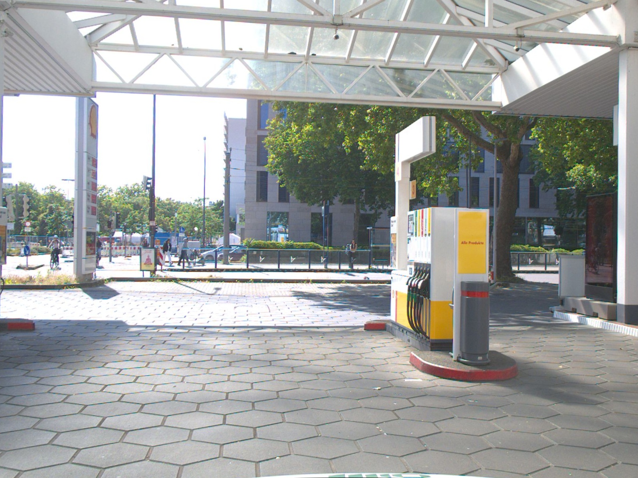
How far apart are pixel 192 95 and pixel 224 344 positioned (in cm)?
832

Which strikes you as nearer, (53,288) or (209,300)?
(209,300)

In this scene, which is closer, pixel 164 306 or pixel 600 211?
pixel 600 211

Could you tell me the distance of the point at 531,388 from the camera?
22.2 ft

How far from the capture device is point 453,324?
8.48 meters

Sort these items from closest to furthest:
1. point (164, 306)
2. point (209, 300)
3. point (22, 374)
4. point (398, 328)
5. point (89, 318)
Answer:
point (22, 374)
point (398, 328)
point (89, 318)
point (164, 306)
point (209, 300)

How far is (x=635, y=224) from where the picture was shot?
11.5 meters

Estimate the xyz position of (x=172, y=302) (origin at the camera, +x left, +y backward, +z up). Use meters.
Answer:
(3.70, -16.49, -1.52)

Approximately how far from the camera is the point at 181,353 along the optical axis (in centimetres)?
877

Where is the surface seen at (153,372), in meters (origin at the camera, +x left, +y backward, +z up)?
(1.90, -7.49, -1.46)

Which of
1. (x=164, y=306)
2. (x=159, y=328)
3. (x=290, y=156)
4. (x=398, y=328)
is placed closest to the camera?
(x=398, y=328)

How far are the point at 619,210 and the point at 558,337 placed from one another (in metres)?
2.84

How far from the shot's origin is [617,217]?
40.1 feet

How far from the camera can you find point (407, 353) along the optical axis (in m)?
8.82

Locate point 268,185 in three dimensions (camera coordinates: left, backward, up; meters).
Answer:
(5.81, -73.90, 5.84)

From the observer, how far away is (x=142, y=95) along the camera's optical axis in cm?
1591

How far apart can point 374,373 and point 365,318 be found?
592cm

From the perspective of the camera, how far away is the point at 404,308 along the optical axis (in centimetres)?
1005

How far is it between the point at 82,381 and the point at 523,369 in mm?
5055

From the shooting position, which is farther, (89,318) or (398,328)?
(89,318)

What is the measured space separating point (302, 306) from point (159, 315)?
154 inches

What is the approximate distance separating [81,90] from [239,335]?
828 cm

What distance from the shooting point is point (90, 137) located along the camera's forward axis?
876 inches
